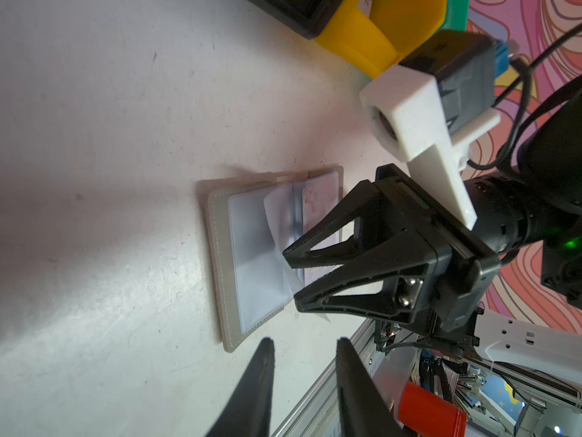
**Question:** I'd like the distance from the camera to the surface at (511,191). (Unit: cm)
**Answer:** 15.6

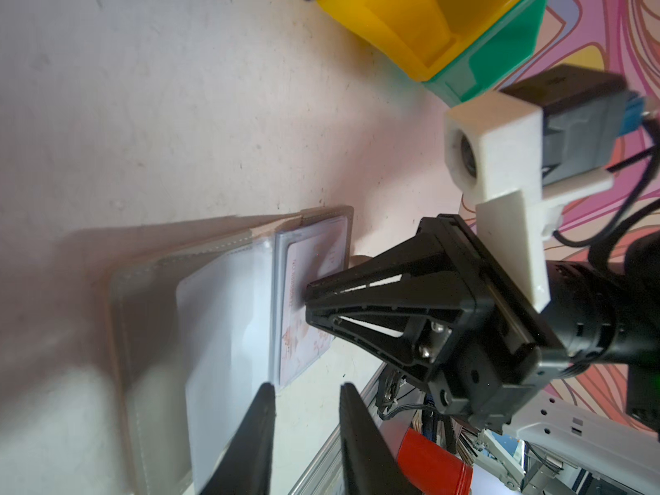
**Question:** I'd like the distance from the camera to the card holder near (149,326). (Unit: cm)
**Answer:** 9.6

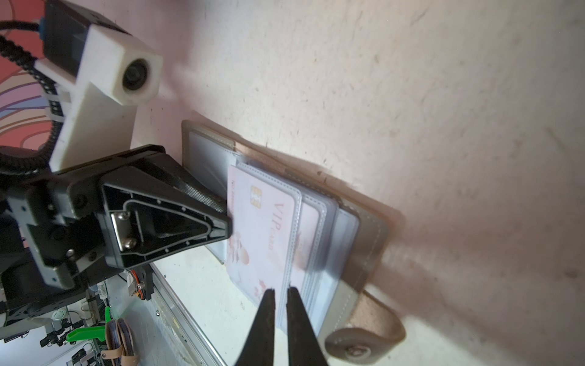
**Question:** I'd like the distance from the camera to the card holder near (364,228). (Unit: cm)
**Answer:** 9.3

